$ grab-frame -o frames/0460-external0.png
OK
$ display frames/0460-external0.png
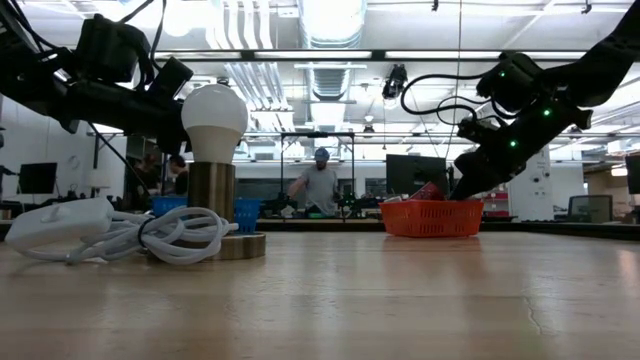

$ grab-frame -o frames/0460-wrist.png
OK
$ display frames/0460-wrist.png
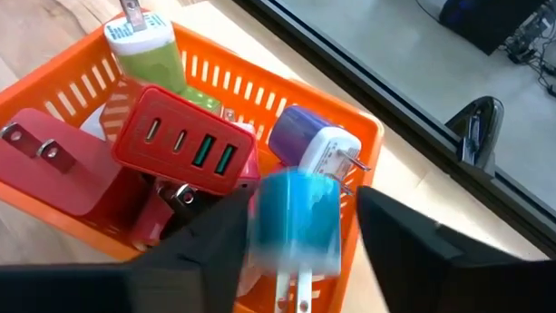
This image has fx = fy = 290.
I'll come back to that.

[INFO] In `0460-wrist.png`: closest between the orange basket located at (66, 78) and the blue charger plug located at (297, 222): The blue charger plug
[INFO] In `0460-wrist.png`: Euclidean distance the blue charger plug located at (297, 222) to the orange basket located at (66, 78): 12.4 cm
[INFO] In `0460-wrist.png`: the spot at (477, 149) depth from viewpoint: 21.3 cm
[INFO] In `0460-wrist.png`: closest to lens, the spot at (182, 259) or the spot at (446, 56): The spot at (182, 259)
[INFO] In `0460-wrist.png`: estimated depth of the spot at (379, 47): 180.1 cm
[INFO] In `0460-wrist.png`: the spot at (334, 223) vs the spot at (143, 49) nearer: The spot at (334, 223)
